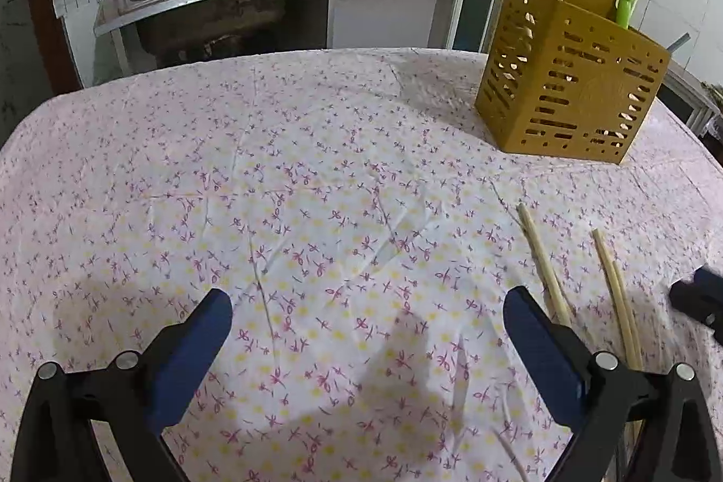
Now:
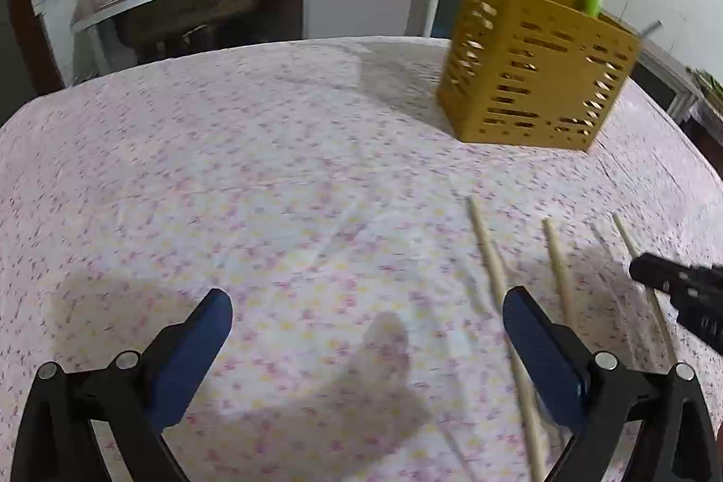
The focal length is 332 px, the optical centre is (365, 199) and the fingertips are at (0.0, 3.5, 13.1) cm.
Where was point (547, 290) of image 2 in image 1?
[594, 298]
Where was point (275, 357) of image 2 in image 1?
[326, 369]
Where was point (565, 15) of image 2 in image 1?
[603, 26]
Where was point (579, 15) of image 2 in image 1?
[616, 27]
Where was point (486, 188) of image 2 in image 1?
[531, 198]
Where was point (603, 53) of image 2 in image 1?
[637, 65]
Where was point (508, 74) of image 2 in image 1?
[549, 84]
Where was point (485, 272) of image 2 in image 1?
[535, 280]
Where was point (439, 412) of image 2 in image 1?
[499, 423]
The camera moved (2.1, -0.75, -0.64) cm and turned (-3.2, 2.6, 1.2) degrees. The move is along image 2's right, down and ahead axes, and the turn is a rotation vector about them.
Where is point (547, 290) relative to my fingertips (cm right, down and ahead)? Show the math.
Same point in image 1: (594, 298)
Lens distortion: too large to triangulate
Depth by eye ~ 17.5 cm
Right of the camera ~ 11.1 cm
Down from the camera ~ 5.5 cm
From the fingertips = (right, down, depth) - fingertips = (11.1, 5.5, 17.5) - (0.0, 3.5, 13.1) = (11.1, 2.0, 4.4) cm
Between the fingers? no
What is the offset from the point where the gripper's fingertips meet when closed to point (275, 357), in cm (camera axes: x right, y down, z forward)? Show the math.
Same point in image 1: (326, 369)
Lens distortion: too large to triangulate
Depth by eye ~ 13.8 cm
Right of the camera ~ -4.2 cm
Down from the camera ~ 7.4 cm
From the fingertips = (right, down, depth) - fingertips = (-4.2, 7.4, 13.8) - (0.0, 3.5, 13.1) = (-4.2, 3.9, 0.7) cm
Between the fingers? no
